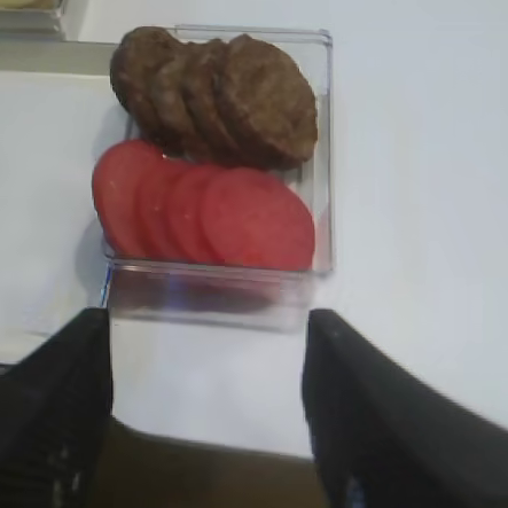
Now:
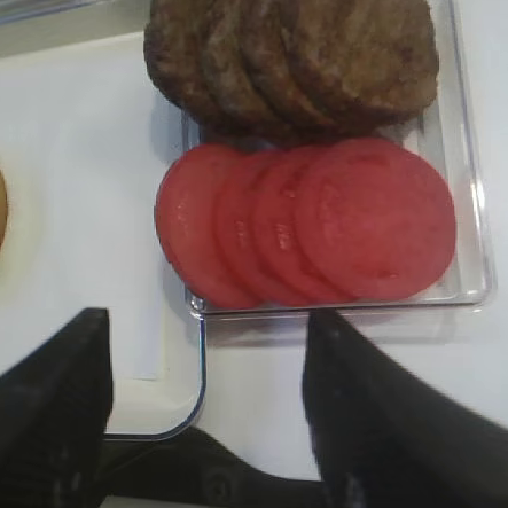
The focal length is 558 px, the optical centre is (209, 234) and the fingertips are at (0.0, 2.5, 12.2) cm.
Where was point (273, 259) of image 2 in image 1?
[178, 232]
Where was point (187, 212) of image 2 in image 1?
[118, 180]
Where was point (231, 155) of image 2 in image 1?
[158, 156]
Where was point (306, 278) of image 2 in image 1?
[201, 252]
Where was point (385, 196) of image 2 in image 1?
[267, 212]
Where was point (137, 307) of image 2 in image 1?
[47, 274]
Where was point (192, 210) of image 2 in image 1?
[122, 180]
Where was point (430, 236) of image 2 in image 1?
[295, 246]
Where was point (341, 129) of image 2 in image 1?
[243, 155]
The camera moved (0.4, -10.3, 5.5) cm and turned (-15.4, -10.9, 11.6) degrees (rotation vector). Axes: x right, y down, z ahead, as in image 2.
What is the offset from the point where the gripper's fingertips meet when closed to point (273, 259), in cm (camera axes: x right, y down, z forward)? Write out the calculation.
Same point in image 1: (178, 232)
Lens distortion: small
Corrected for the turn = (178, 232) rotated by (15.4, 10.9, -11.6) degrees = (270, 74)
Disparity in y = 74 - 259 = -185 px
Pixels from centre = 74 - 234 = -160 px
Depth = (focal length · move down - pixels from centre · move ahead) / disparity = (558 · (-10.3) - (-160) · 5.5) / (-185) = (-5747.4 - (-880)) / (-185) = -4867.4 / (-185) = 26.3 cm
Right of the camera = (x - centre x) · depth / focal length = (273 - 209) · 26.3 / 558 = 3.0 cm
Down from the camera = (y - centre y) · depth / focal length = (259 - 234) · 26.3 / 558 = 1.2 cm
Offset = (right, down, depth) - fingertips = (3.0, 1.2, 26.3) - (0.0, 2.5, 12.2) = (3.0, -1.3, 14.1) cm
Is that point where the fingertips would close? no
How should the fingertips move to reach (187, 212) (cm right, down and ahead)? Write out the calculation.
Same point in image 1: (118, 180)
Lens distortion: small
Corrected for the turn = (118, 180) rotated by (15.4, 10.9, -11.6) degrees = (197, 33)
Disparity in y = 33 - 212 = -179 px
Pixels from centre = 33 - 234 = -201 px
Depth = (focal length · move down - pixels from centre · move ahead) / disparity = (558 · (-10.3) - (-201) · 5.5) / (-179) = (-5747.4 - (-1105.5)) / (-179) = -4641.9 / (-179) = 25.9 cm
Right of the camera = (x - centre x) · depth / focal length = (187 - 209) · 25.9 / 558 = -1.0 cm
Down from the camera = (y - centre y) · depth / focal length = (212 - 234) · 25.9 / 558 = -1.0 cm
Offset = (right, down, depth) - fingertips = (-1.0, -1.0, 25.9) - (0.0, 2.5, 12.2) = (-1.0, -3.5, 13.7) cm
Is that point where the fingertips would close? no
